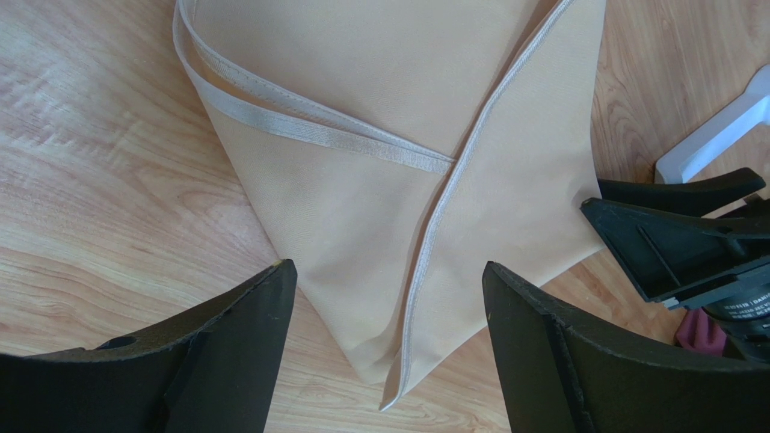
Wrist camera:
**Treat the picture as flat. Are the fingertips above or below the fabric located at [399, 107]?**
below

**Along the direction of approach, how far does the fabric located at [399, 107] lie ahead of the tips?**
3.8 in

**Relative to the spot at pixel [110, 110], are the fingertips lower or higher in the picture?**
lower

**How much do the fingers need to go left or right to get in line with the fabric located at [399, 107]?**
right: 0.2 in

